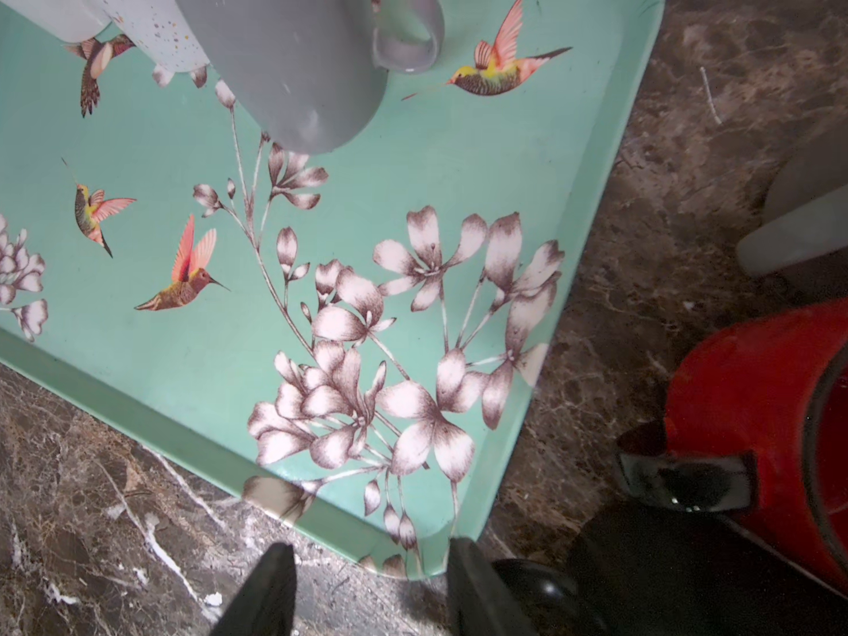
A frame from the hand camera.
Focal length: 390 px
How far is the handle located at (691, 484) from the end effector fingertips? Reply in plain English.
The handle located at (691, 484) lies roughly 9.3 centimetres from the fingertips.

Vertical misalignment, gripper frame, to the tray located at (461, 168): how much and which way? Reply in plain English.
The up/down move of the end effector in its own frame that lines it up with the tray is 7.2 centimetres up.

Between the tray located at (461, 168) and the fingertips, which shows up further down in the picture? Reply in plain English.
In the picture, the fingertips appear further down.

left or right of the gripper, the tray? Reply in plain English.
The side of the gripper that the tray is on is the right.

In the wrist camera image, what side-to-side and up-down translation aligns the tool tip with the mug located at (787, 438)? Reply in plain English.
The gripper is lined up with the mug located at (787, 438) once it moves 10.8 centimetres to the right and 2.2 centimetres up.

